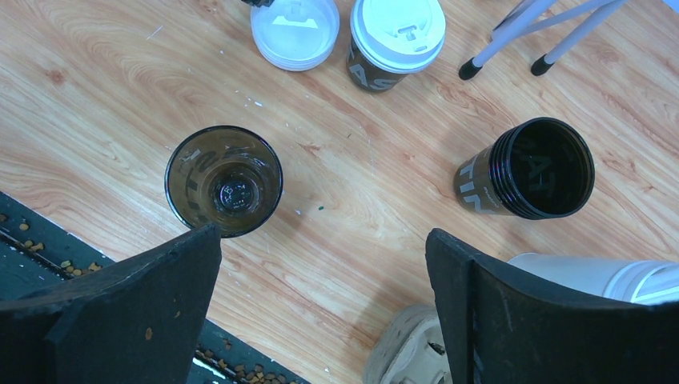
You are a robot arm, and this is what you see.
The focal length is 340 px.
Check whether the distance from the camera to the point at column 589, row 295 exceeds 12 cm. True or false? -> False
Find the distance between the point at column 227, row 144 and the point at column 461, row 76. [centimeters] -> 29.8 cm
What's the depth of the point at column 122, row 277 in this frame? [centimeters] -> 8.7 cm
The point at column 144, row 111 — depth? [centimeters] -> 35.1 cm
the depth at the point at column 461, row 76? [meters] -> 0.424 m
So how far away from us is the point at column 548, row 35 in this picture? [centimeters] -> 46.2 cm
